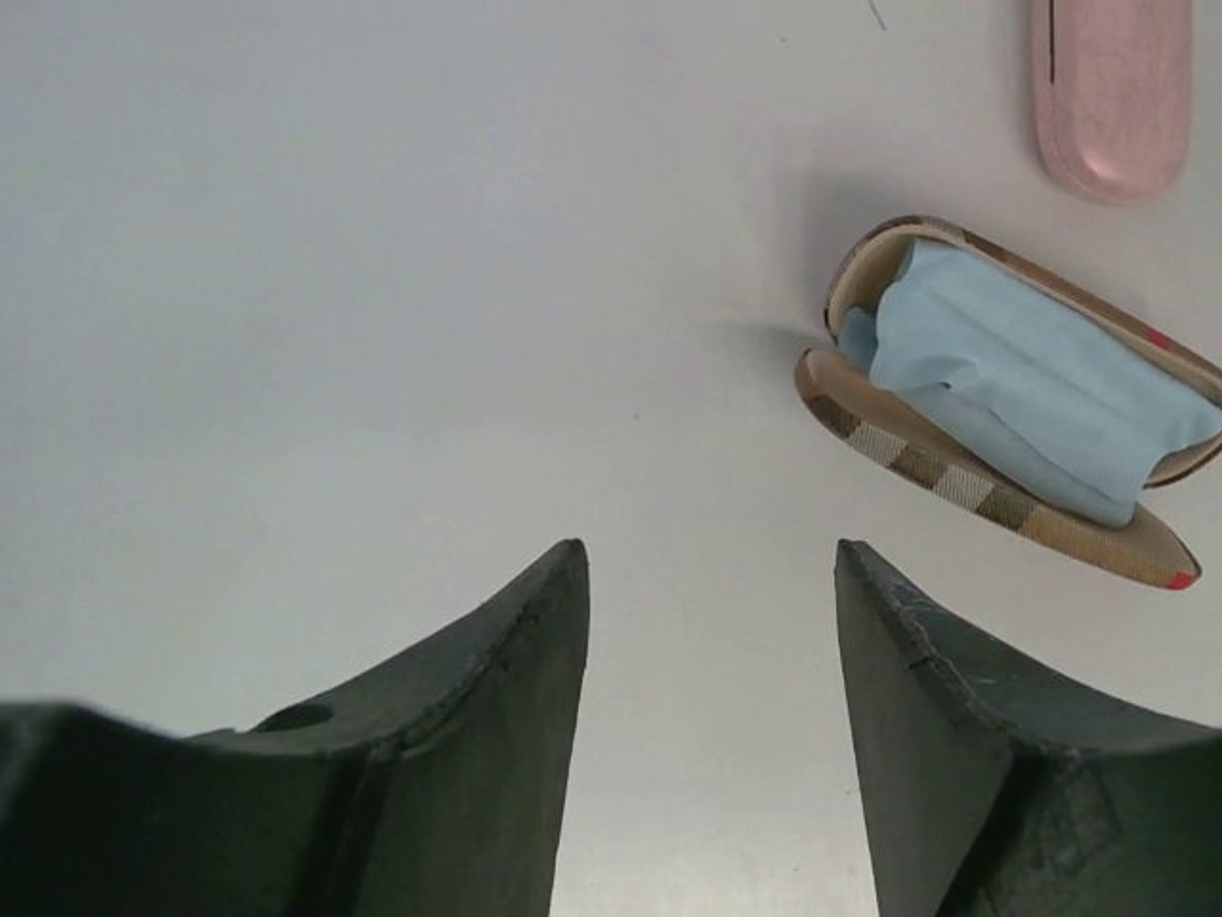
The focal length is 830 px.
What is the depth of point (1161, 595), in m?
0.333
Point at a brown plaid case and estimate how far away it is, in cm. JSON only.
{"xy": [865, 415], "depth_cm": 25.9}
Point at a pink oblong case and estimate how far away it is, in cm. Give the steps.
Location: (1112, 46)
Edges: (1035, 102), (1190, 102)
Apparent size = 1190 - 1035 = 155 px
Actual size ≈ 6.1 cm
Distance from the camera = focal length * actual size / apparent size = 830 * 6.1 / 155 = 32.7 cm
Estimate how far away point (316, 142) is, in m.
0.277
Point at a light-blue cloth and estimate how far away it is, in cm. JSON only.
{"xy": [1068, 411], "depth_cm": 30.6}
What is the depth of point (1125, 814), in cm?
4.8
